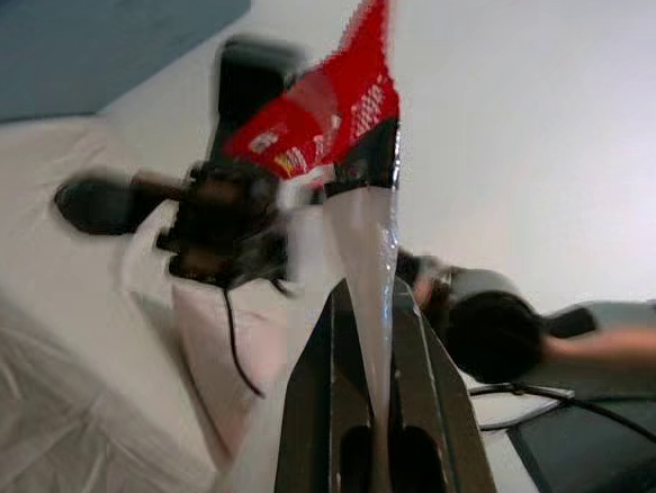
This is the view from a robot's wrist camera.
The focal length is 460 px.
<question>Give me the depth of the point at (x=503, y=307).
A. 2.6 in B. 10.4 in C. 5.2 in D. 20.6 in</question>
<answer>B.</answer>
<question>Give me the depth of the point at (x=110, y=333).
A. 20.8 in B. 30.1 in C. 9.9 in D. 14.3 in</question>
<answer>B.</answer>
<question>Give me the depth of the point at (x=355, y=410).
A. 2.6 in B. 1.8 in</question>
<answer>A.</answer>
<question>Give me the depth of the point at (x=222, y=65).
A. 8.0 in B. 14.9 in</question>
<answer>A.</answer>
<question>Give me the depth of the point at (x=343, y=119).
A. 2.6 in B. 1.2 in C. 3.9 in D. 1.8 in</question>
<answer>C.</answer>
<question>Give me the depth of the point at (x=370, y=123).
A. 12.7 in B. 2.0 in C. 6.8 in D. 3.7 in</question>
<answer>D.</answer>
